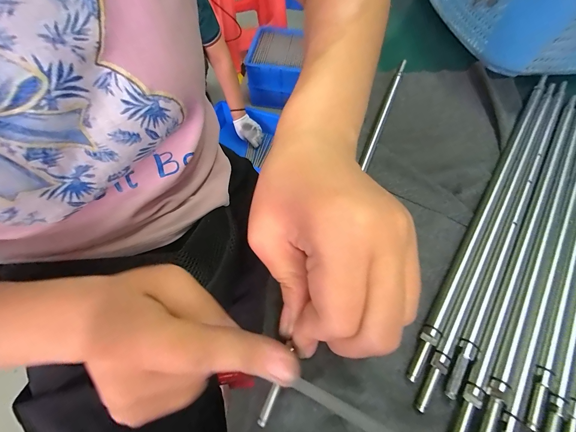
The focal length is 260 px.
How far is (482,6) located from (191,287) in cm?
32.1

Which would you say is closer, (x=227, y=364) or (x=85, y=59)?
(x=227, y=364)

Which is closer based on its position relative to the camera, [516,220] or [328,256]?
[328,256]

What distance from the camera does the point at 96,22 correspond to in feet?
0.44

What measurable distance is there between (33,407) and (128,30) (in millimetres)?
383

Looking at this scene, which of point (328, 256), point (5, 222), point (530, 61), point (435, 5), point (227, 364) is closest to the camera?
point (328, 256)

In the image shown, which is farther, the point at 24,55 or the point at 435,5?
the point at 435,5

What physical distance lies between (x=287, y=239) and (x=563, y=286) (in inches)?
5.86

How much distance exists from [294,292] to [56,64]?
0.539 ft

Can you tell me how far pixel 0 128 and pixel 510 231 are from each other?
0.28 meters

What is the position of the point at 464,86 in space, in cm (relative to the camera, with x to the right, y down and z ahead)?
(15.7, -11.5, 23.4)

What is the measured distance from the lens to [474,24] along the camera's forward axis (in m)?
0.24

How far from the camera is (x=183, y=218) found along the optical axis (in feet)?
0.91

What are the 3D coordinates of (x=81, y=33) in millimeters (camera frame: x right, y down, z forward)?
(-104, -92, 133)

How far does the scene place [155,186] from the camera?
23.8cm

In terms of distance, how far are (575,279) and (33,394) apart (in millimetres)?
492

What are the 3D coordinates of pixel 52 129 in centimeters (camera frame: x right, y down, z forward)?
(-13.1, -4.8, 14.7)

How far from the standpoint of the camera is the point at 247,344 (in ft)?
0.39

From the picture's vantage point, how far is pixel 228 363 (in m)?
0.12

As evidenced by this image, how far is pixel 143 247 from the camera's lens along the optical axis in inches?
10.14

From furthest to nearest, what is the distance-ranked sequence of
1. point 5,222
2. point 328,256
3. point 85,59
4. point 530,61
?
point 530,61, point 5,222, point 85,59, point 328,256

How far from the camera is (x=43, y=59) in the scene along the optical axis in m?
0.13

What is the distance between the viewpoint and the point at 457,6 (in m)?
0.25
